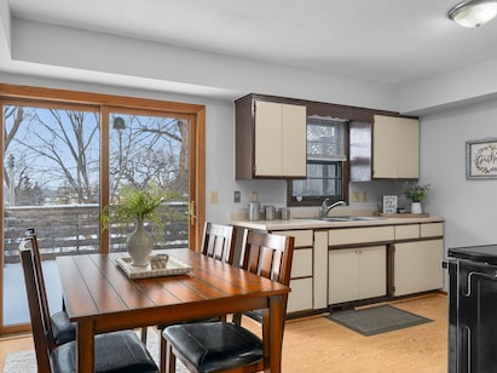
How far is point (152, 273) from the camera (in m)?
1.884
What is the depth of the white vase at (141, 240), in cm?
196.5
